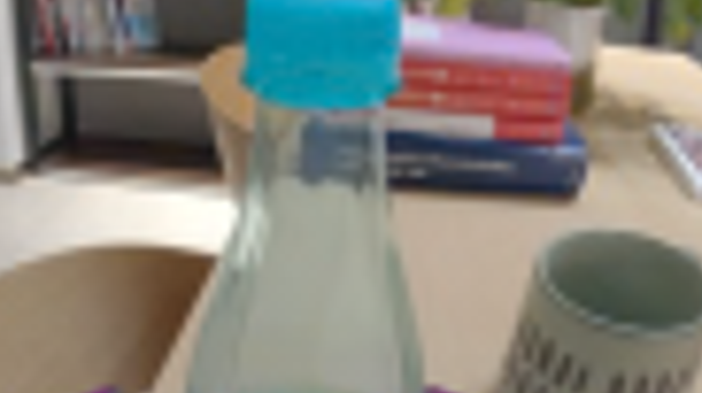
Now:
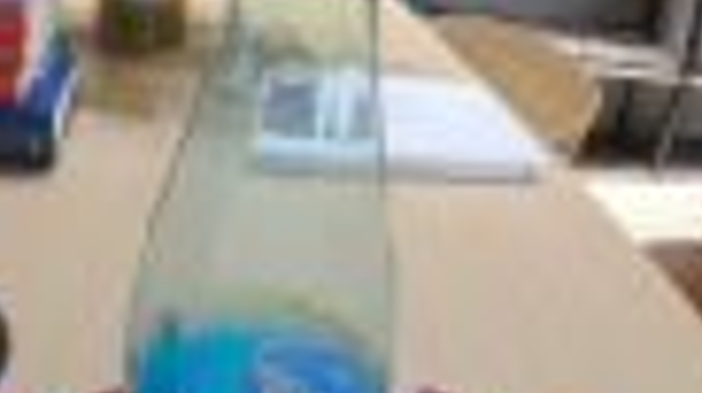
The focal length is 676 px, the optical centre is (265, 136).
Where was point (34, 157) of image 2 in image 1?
[566, 189]
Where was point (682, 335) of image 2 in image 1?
out of view
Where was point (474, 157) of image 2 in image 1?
out of view
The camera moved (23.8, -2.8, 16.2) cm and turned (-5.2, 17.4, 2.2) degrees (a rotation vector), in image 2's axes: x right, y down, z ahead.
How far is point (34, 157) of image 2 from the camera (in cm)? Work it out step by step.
Match in image 1: (566, 189)
Lens distortion: too large to triangulate
Depth by eye ≈ 42.9 cm
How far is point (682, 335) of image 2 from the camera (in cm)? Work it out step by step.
Match in image 1: out of view, so can't triangulate
Depth by eye ≈ 32.8 cm
